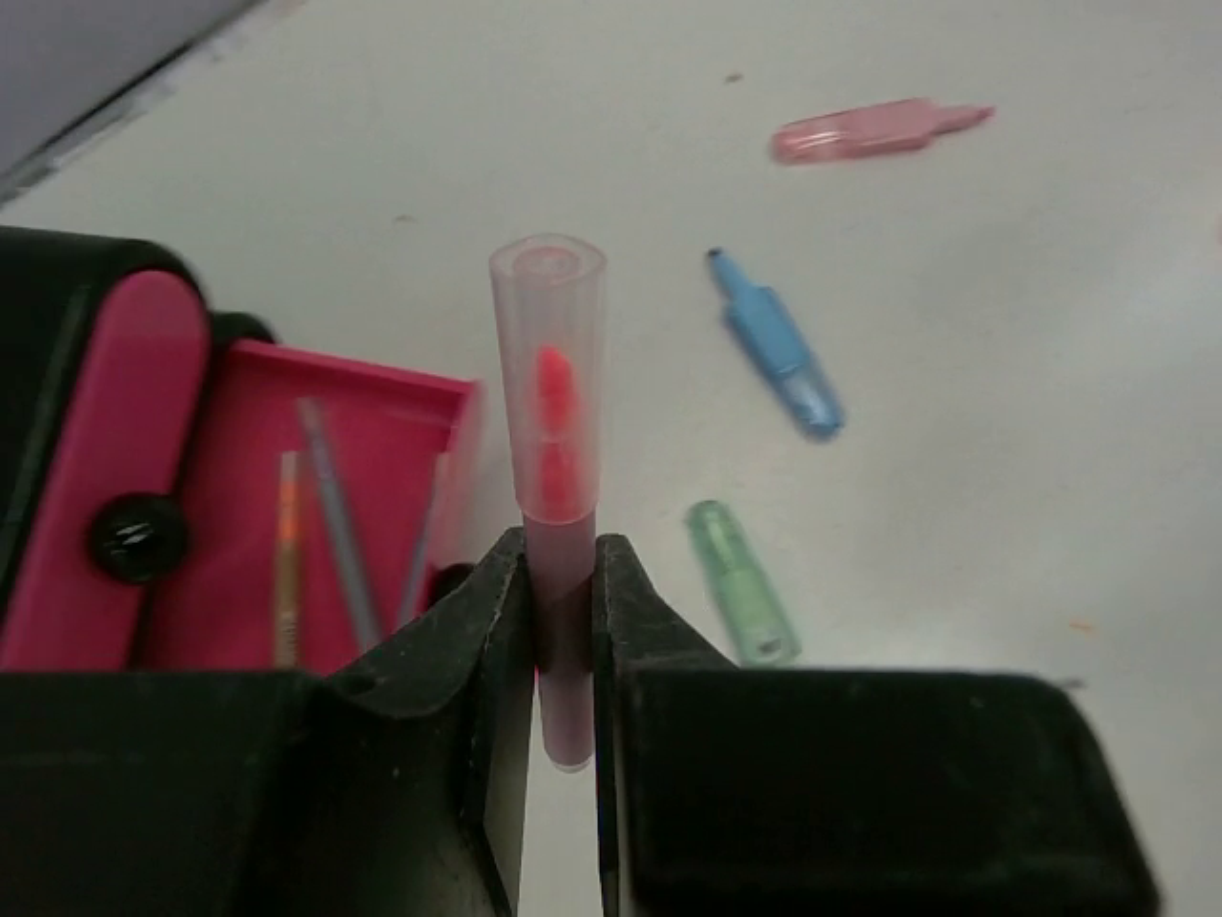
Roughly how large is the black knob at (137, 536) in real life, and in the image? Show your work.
Real size ~ 2.7 cm
Opposite edges: (116, 500), (160, 576)
Apparent size = sqrt((160 - 116)**2 + (576 - 500)**2) = 88 px
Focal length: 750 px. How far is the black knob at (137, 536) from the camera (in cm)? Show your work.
Depth = focal length * real size / apparent size = 750 * 2.7 / 88 = 23.0 cm
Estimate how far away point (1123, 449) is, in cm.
36.5
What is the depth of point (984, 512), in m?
0.364
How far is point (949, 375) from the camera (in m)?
0.380
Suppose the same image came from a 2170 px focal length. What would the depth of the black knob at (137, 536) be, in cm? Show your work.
Depth = focal length * real size / apparent size = 2170 * 2.7 / 88 = 66.6 cm
